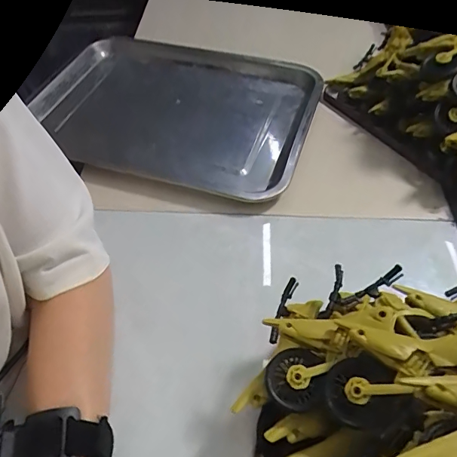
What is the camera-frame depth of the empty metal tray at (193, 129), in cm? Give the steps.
Edge pixels: (31, 101), (298, 162)
Actual size parallel to the image plane ≈ 34.4 cm
Apparent size = √((298 - 31)² + (162 - 101)²) = 274 px
Focal length ≈ 430 px
Distance = focal length × actual size / apparent size = 430 × 34.4 / 274 = 54.0 cm
